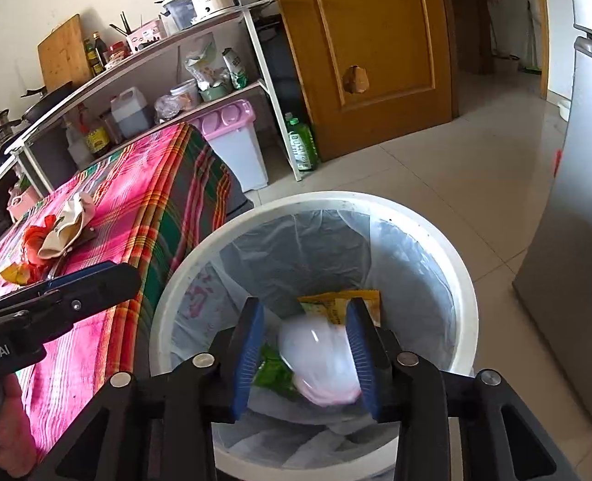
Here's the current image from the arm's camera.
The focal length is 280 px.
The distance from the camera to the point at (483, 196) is 841 mm.
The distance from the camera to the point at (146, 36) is 748 mm.
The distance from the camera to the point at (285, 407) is 254 mm.
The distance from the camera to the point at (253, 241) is 280 mm.
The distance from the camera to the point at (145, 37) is 750 mm.
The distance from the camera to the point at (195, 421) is 52 mm.
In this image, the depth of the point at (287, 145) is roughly 1044 mm.
